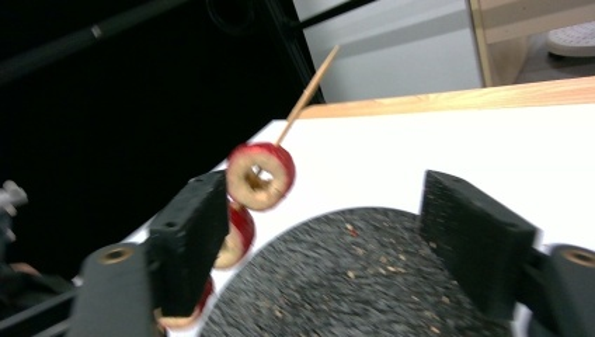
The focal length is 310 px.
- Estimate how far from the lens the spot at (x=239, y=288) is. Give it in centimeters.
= 26.4
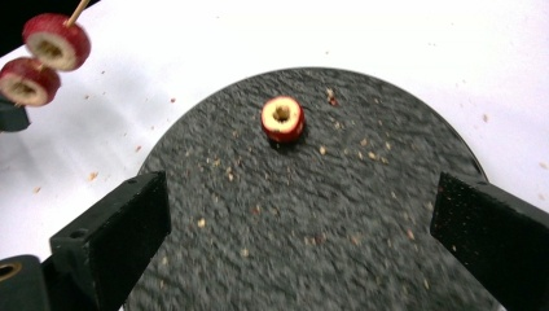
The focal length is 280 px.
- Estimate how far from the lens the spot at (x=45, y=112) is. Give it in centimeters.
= 28.3
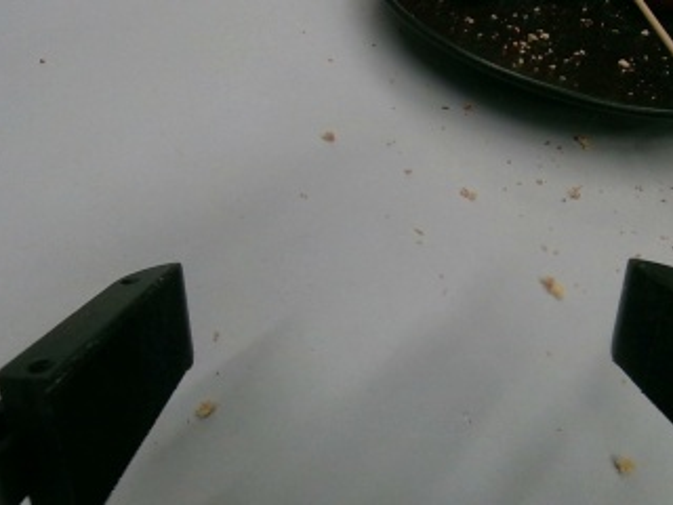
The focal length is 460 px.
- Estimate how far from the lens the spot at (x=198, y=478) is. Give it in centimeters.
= 10.5
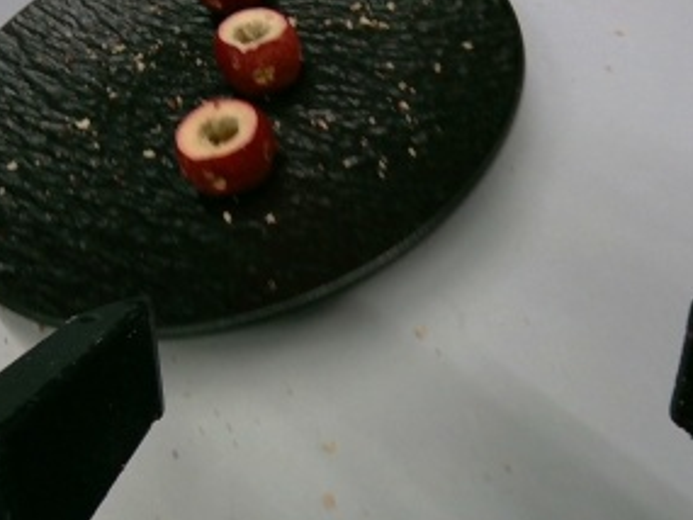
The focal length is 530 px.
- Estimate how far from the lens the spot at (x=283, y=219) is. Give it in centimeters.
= 16.1
